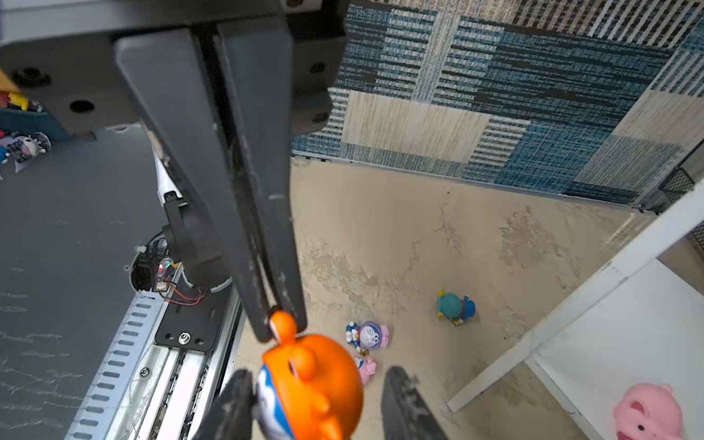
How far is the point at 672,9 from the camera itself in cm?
51.6

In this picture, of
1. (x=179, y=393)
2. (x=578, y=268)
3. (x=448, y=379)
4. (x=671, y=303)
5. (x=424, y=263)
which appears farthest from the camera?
(x=578, y=268)

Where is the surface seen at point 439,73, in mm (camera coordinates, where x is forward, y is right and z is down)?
(591, 143, -231)

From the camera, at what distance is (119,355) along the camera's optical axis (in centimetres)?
39.4

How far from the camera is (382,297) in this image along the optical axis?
0.500 m

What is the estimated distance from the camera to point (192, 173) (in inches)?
3.34

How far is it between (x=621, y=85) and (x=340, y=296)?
54.6cm

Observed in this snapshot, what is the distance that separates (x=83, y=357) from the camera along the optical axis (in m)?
0.384

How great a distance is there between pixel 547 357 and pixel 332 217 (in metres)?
0.343

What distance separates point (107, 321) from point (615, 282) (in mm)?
490

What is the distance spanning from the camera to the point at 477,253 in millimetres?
574

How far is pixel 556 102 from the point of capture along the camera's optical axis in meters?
0.619

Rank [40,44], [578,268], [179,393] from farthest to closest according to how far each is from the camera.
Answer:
[578,268]
[179,393]
[40,44]

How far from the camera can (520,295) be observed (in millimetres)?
539

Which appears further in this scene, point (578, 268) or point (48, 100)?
point (578, 268)

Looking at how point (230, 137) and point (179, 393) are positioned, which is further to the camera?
point (179, 393)

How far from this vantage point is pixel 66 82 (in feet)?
0.279

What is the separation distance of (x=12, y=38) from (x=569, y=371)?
1.192 feet

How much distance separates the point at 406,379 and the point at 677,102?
759mm

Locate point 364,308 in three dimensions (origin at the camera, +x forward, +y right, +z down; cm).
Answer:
(48.5, 1.4, 10.8)

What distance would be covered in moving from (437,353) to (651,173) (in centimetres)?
57.4

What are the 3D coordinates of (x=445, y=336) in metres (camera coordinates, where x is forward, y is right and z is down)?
(0.480, 0.116, 0.138)
